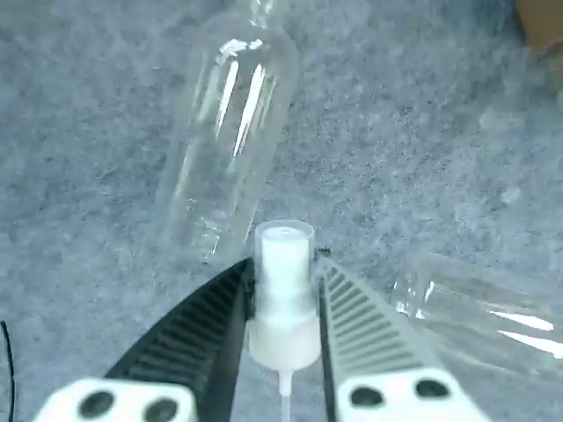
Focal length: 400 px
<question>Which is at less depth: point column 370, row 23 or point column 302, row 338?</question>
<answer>Point column 302, row 338.</answer>
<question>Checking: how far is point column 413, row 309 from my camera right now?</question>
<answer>192 millimeters.</answer>
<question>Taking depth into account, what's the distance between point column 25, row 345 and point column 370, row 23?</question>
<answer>247 millimeters.</answer>
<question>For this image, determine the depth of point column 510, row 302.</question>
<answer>185 millimeters.</answer>
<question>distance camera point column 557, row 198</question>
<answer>172 millimeters.</answer>
